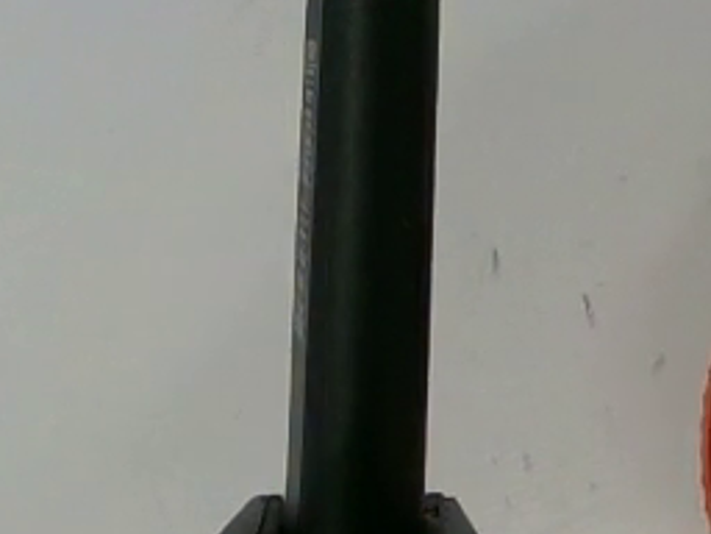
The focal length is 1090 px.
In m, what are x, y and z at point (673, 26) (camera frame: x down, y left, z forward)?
(-0.076, -0.102, 0.354)

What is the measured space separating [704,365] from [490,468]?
2.92 inches

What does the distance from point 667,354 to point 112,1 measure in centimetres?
29.0

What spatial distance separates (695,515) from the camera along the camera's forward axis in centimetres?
30.9

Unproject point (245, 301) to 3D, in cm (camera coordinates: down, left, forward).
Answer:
(1.4, 4.1, 40.9)

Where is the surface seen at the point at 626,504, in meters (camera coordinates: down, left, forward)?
(0.071, -0.081, 0.319)

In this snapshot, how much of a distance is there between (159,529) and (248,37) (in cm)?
19.4

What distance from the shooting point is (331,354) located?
0.123 meters

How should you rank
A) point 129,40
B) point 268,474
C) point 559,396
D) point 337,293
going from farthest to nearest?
point 129,40
point 268,474
point 559,396
point 337,293

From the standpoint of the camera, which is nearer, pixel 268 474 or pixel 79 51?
pixel 268 474

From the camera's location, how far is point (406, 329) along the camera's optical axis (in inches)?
4.86

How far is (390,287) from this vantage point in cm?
12.3

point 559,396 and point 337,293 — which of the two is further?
point 559,396

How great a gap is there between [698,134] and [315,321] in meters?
0.247

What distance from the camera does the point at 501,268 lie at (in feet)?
1.185

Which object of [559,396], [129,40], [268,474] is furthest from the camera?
[129,40]

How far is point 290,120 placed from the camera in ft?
1.380

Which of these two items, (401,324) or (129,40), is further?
(129,40)

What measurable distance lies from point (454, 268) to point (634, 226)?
62 millimetres

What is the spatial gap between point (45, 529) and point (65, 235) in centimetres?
12.2

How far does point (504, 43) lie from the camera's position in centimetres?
38.3

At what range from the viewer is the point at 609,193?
0.349 metres

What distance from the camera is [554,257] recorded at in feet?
1.158
